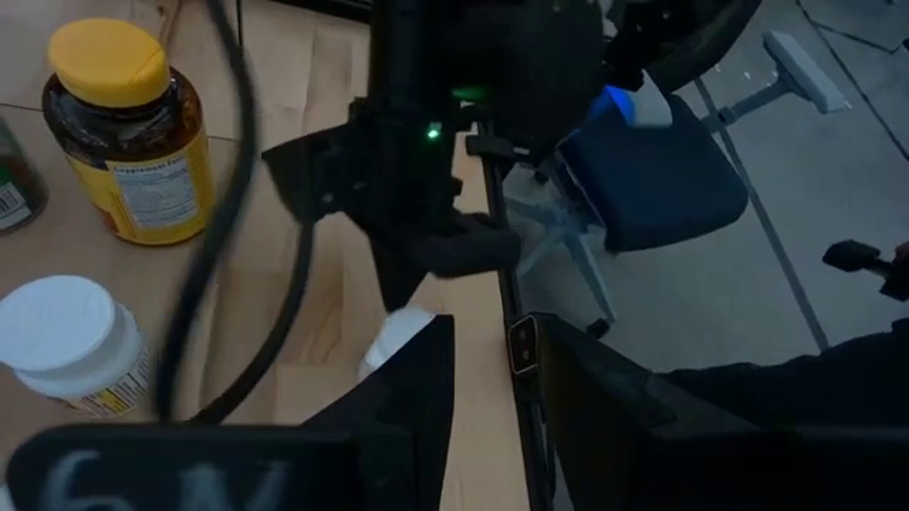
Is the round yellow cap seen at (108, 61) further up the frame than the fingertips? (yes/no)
Yes.

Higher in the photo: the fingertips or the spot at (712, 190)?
The spot at (712, 190) is higher in the photo.

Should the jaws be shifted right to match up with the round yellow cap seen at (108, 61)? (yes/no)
no

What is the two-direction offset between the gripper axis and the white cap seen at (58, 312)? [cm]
You'd move 18.3 cm left and 3.3 cm down.

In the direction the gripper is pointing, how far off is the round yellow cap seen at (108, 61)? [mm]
139 mm or so.

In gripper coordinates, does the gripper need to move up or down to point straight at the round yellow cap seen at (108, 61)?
It's up in the gripper's frame.

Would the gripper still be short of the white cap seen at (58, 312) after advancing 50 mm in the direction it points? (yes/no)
yes

